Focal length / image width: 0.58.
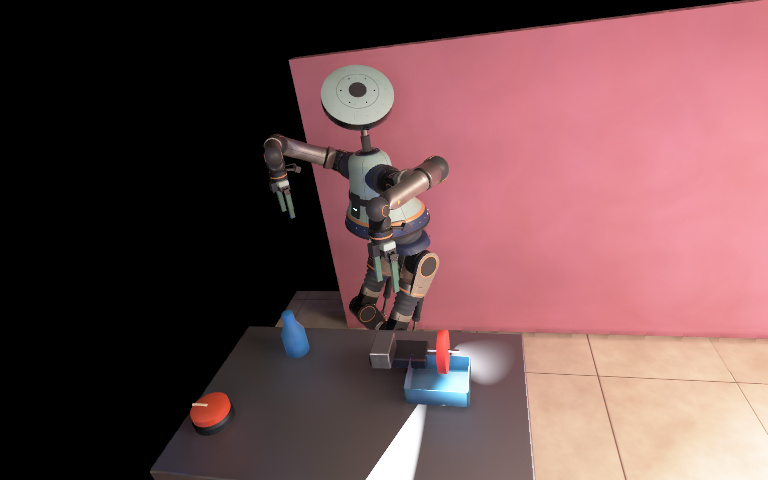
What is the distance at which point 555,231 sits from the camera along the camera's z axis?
226.4cm

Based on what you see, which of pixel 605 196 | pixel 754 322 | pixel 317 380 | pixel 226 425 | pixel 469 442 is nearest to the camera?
pixel 469 442

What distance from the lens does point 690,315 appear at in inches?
92.33

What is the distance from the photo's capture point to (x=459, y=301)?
2.593m

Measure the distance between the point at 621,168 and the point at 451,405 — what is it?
142.1cm

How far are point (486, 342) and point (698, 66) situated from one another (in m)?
1.408

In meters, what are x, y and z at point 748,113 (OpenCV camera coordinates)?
(1.481, -0.514, 1.843)

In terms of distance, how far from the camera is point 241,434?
1.282 meters

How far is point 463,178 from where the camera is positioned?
2.223 m

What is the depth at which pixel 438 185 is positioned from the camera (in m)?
2.268

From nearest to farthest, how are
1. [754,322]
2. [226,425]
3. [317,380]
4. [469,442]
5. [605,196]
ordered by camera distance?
[469,442]
[226,425]
[317,380]
[605,196]
[754,322]

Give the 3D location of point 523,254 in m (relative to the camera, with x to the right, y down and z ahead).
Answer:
(0.727, 0.076, 2.363)

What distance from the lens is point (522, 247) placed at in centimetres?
234.5

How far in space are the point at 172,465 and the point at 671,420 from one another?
2.003m

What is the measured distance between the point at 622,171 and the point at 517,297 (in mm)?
844

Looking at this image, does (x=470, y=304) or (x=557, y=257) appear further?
(x=470, y=304)

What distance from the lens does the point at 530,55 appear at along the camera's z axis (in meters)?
1.897

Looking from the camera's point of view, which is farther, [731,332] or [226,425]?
[731,332]

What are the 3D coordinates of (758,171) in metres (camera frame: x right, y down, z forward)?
(1.604, -0.293, 1.943)

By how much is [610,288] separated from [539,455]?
0.943 metres

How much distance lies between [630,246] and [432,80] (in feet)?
4.122

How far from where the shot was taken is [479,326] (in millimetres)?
2653

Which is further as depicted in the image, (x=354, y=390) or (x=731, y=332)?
(x=731, y=332)
